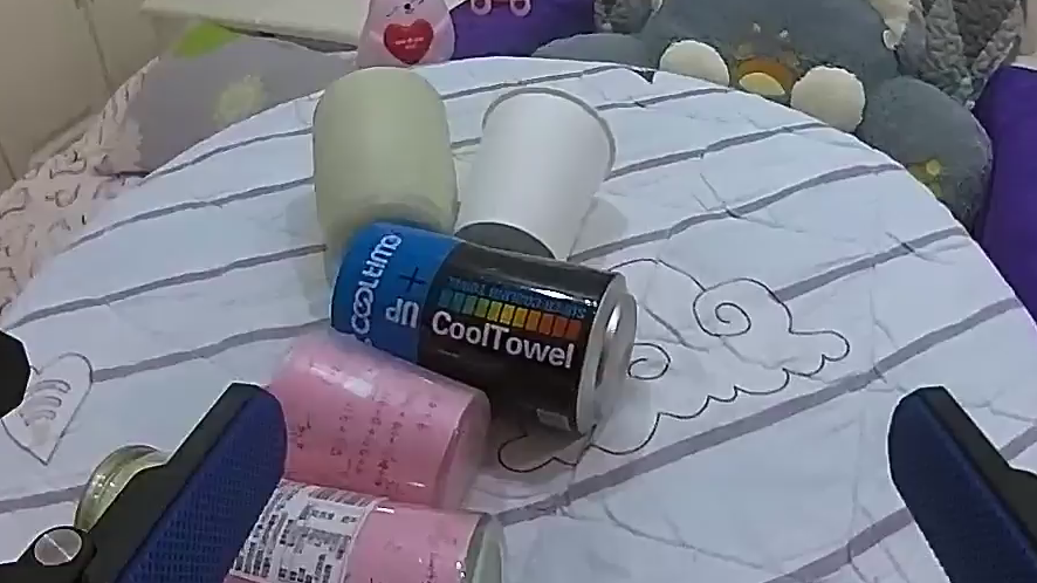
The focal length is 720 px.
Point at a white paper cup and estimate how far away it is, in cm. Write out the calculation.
Position in the image: (548, 150)
Edges: (477, 154), (595, 191)
Size in the image = √((595 - 477)² + (191 - 154)²) = 124 px
True size ≈ 6.0 cm
Depth = focal length · true size / size in the image = 720 · 6.0 / 124 = 34.8 cm
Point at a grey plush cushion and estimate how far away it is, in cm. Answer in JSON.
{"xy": [197, 91], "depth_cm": 114.6}
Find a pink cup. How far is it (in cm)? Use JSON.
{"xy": [372, 424], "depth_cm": 21.6}
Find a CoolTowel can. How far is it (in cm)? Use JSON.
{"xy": [541, 335], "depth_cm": 24.7}
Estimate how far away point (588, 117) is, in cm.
35.7
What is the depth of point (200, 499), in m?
0.079
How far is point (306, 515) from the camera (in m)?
0.179
